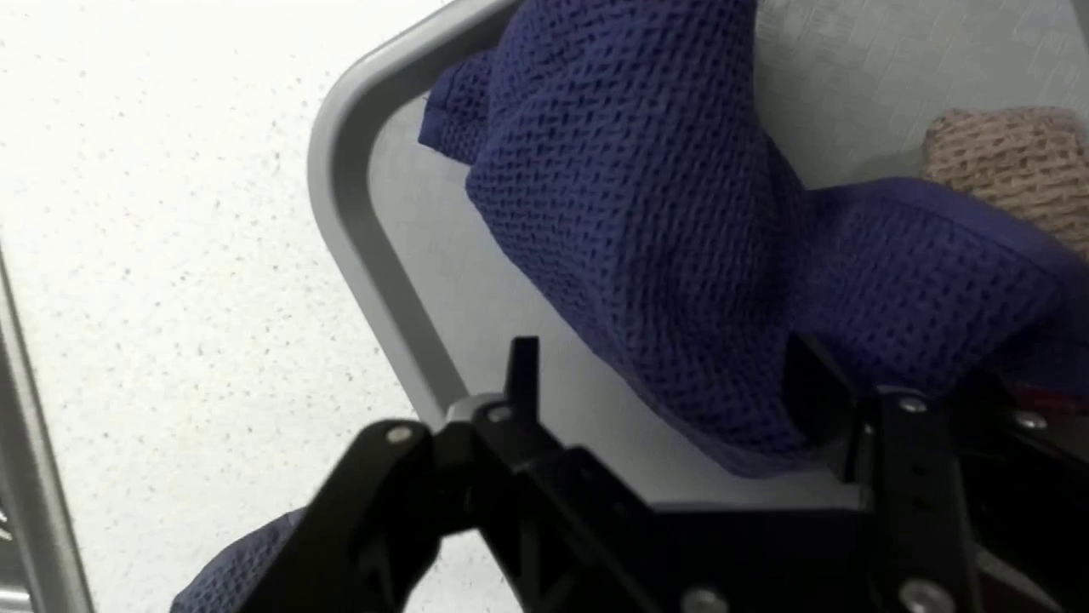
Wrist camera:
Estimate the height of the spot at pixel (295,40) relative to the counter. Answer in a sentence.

It's 0.0 in up.

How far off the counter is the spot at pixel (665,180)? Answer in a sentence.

Its height is 4.5 in.

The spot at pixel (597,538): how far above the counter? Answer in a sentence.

Its height is 7.4 in.

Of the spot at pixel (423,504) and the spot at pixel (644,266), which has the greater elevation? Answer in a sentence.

The spot at pixel (423,504) is higher.

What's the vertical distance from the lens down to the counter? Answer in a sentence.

It's 10.2 in up.

